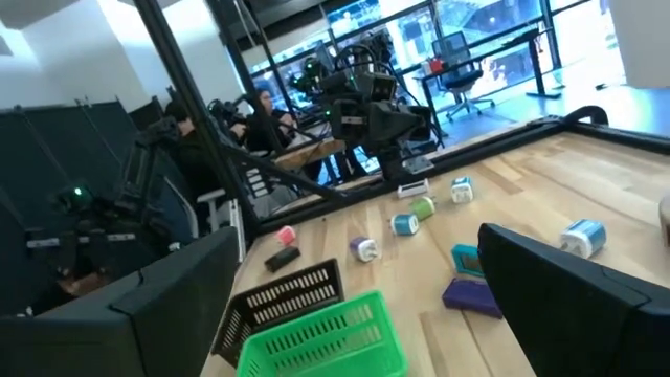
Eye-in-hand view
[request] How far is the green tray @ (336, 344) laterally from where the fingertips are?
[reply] 0.7 cm left
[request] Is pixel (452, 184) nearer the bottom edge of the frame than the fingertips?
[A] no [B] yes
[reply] A
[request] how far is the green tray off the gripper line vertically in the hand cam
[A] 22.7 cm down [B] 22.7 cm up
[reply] A
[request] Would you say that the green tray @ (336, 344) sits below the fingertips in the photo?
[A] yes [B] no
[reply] A
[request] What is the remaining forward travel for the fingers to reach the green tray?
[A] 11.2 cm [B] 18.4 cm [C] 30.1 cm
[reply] B
